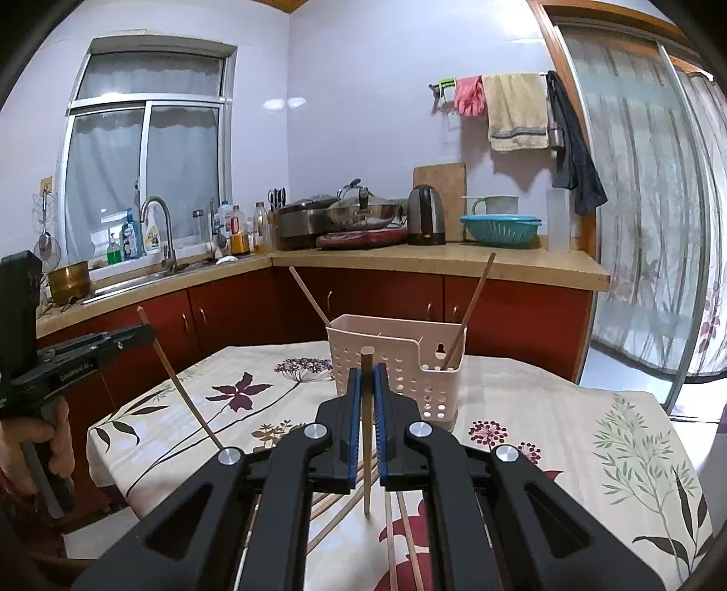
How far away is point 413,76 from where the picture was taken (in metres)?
1.020

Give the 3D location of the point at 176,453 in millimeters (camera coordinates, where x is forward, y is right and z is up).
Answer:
(304, -287, -221)

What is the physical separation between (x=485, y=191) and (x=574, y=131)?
0.484 meters

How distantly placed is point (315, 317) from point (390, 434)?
96.2 cm

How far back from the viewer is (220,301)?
924 millimetres

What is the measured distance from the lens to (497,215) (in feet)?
2.634

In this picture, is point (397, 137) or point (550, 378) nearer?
point (550, 378)

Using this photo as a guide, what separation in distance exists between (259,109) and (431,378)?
194.5 centimetres

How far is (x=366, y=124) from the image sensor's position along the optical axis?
126.5cm

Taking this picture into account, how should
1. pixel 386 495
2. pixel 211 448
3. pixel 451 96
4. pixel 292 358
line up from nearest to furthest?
pixel 386 495, pixel 211 448, pixel 292 358, pixel 451 96

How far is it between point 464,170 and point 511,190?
0.726 feet

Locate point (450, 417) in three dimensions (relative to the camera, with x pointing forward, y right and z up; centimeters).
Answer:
(34.3, 11.4, -14.9)

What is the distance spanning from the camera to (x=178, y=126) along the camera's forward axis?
1173 mm

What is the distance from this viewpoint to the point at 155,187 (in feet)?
3.827

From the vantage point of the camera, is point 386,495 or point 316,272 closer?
point 386,495

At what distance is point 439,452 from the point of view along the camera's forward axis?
63 millimetres

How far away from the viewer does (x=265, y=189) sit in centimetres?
159.9
